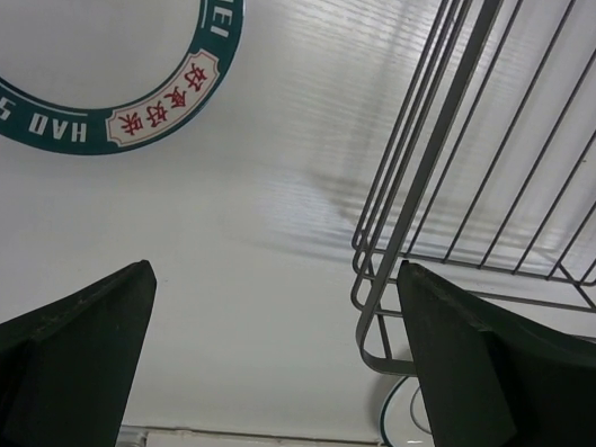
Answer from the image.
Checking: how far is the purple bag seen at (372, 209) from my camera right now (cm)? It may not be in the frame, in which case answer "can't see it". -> can't see it
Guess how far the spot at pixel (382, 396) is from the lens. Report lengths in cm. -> 41.9 cm.
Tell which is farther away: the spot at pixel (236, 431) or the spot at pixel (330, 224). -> The spot at pixel (236, 431).
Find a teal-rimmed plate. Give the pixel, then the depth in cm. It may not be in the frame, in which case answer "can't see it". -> (154, 113), 25.3 cm
